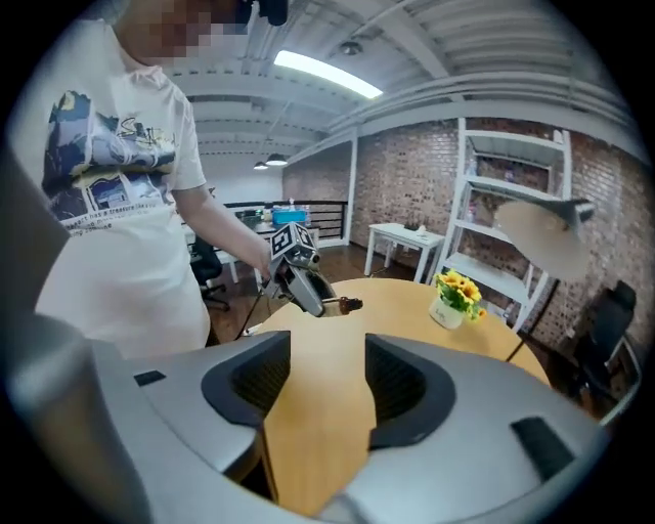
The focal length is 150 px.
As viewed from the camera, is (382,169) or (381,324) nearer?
(381,324)

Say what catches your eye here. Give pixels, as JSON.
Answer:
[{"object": "round wooden table", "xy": [316, 450]}]

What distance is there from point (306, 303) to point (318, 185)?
14.933ft

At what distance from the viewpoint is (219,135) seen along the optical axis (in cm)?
305.5

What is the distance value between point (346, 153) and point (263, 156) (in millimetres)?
3138

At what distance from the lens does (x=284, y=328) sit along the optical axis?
444 millimetres

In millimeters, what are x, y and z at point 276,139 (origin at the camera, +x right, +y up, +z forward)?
(-1404, 3460, 3880)

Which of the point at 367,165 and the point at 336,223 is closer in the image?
the point at 367,165

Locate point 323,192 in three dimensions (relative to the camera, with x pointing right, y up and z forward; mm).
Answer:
(1, 1730, 4102)

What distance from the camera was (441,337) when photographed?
39.4 centimetres

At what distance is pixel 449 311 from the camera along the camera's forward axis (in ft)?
1.361

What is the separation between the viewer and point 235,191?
4.400 meters

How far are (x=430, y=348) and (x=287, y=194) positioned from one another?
608.1 cm

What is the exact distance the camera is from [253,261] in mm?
334

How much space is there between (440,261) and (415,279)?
0.352 metres

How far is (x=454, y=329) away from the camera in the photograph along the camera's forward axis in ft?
1.345

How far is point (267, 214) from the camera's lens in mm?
2084

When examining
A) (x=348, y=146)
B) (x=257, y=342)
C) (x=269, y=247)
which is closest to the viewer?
(x=257, y=342)
